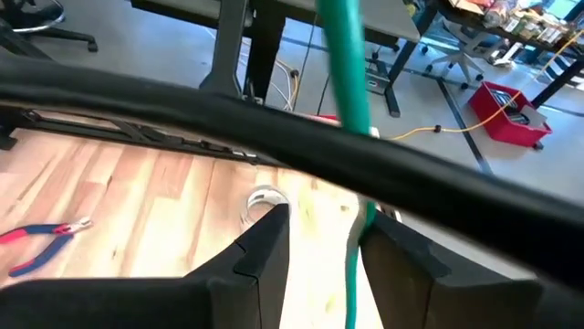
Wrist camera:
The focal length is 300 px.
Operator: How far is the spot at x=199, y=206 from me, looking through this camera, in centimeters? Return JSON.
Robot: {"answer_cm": 53.5}
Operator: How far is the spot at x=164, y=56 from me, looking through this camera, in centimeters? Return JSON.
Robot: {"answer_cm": 200.7}
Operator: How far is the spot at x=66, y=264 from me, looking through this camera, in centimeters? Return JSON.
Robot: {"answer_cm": 42.5}
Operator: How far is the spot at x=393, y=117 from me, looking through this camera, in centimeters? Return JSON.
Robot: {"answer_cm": 229.8}
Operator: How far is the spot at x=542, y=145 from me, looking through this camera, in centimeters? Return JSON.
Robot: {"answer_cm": 254.4}
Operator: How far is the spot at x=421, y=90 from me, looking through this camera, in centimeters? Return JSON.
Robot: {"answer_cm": 268.6}
